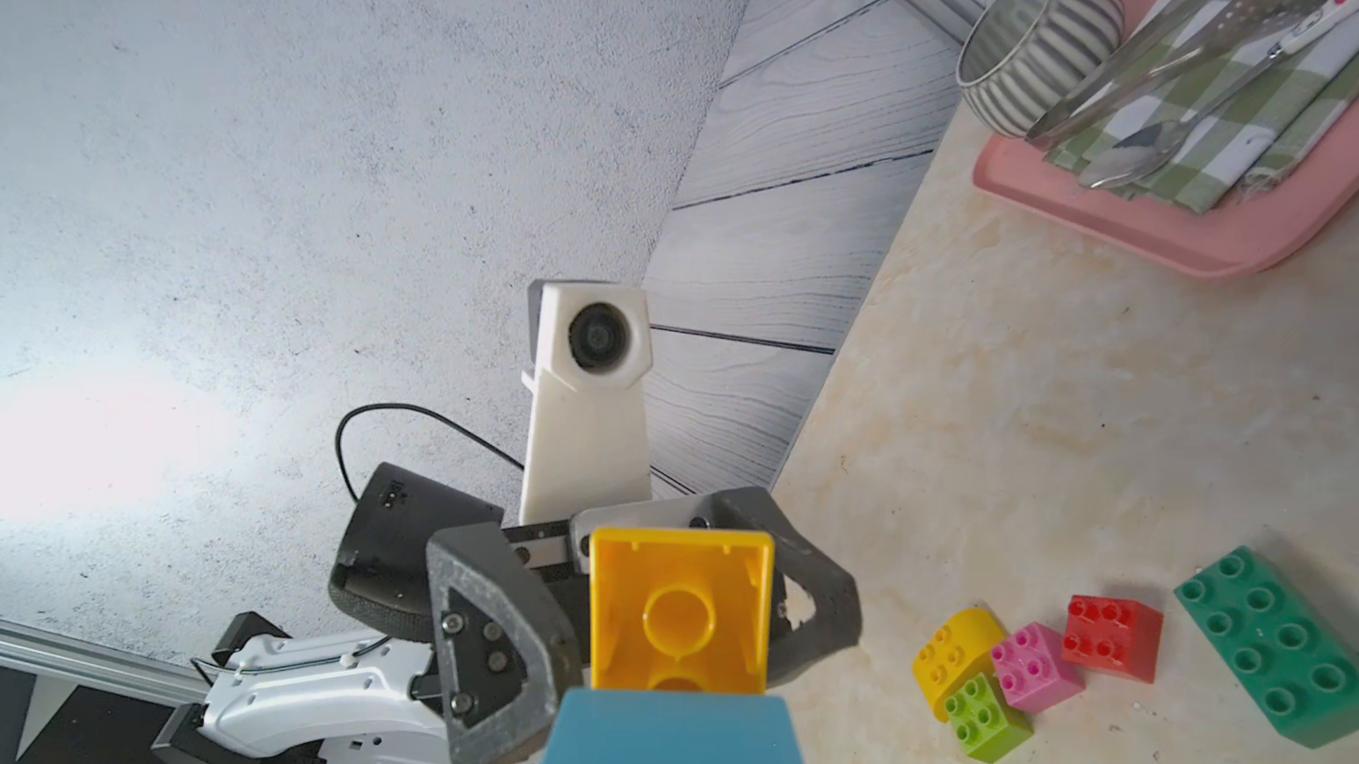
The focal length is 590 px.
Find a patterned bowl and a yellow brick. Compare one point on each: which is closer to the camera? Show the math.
Patterned bowl: at (1047, 30), depth ~ 39.7 cm
Yellow brick: at (953, 656), depth ~ 34.8 cm
Comparison: 34.8 < 39.7
Answer: yellow brick
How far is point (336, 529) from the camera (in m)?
0.758
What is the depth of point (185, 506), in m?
0.716
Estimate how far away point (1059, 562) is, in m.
0.328
